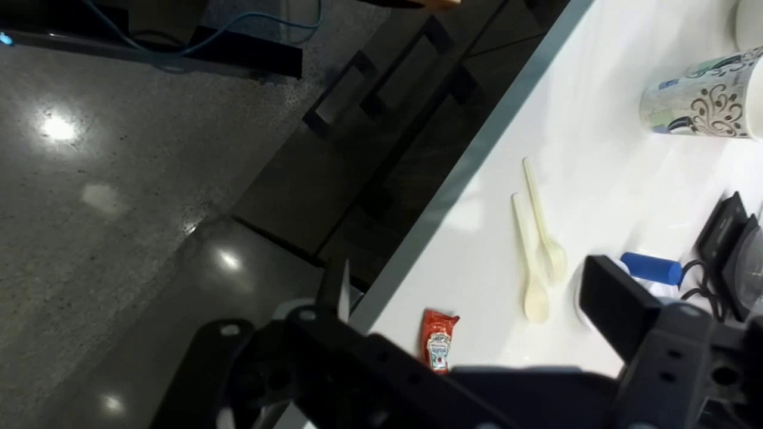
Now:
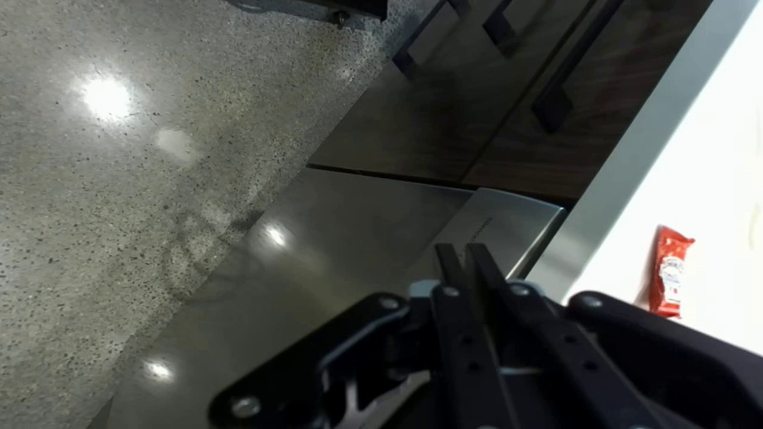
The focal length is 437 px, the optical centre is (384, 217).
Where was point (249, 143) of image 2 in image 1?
[175, 193]
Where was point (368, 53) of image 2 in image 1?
[291, 105]
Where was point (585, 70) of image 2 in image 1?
[410, 165]
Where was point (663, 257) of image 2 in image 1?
[430, 333]
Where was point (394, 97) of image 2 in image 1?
[301, 156]
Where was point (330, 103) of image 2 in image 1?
[255, 153]
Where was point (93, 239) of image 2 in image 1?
[18, 292]
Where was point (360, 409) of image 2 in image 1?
on the gripper
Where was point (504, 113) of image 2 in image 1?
[358, 194]
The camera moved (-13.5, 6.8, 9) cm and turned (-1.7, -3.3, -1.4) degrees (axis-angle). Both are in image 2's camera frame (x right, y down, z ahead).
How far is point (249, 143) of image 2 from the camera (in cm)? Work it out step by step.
Match in image 1: (175, 193)
Lens distortion: small
With the camera's turn undone = (175, 193) rotated by (1.7, 3.3, 1.4) degrees = (205, 176)
Shift in x = 205 - 249 = -44 px
Pixels from centre = 205 - 384 = -179 px
Depth = (focal length * move right - pixels from centre * move ahead) / shift = (437 * (-13.5) - (-179) * 9) / (-44) = (-5899.5 - (-1611)) / (-44) = -4288.5 / (-44) = 97.5 cm
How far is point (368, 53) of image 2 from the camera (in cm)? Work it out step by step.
Match in image 1: (291, 105)
Lens distortion: small
With the camera's turn undone = (291, 105) rotated by (1.7, 3.3, 1.4) degrees = (319, 90)
Shift in x = 319 - 368 = -49 px
Pixels from centre = 319 - 384 = -65 px
Depth = (focal length * move right - pixels from centre * move ahead) / shift = (437 * (-13.5) - (-65) * 9) / (-49) = (-5899.5 - (-585)) / (-49) = -5314.5 / (-49) = 108.5 cm
